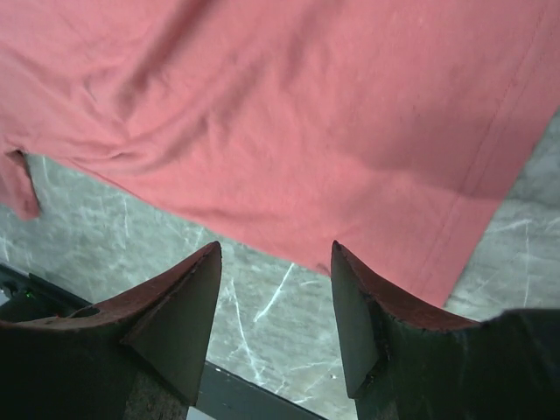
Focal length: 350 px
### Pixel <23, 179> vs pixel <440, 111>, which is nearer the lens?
Pixel <440, 111>

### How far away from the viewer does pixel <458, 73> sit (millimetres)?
150 mm

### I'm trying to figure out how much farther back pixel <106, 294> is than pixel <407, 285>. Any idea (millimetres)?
200 mm

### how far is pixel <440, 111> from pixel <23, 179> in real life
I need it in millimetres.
405 mm

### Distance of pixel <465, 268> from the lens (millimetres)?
194 mm

